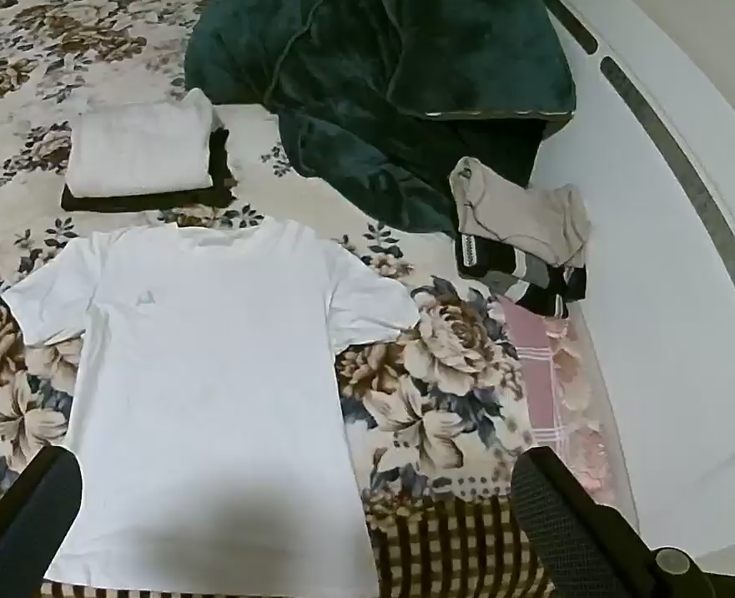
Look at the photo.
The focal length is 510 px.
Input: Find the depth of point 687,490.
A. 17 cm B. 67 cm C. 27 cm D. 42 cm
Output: B
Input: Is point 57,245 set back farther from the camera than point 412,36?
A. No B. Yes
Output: A
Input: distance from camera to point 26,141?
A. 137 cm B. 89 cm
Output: B
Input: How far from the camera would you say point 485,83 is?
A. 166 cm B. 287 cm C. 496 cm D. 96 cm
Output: D
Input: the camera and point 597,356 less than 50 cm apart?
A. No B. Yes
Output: A
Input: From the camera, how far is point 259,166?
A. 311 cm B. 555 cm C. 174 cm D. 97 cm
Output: D
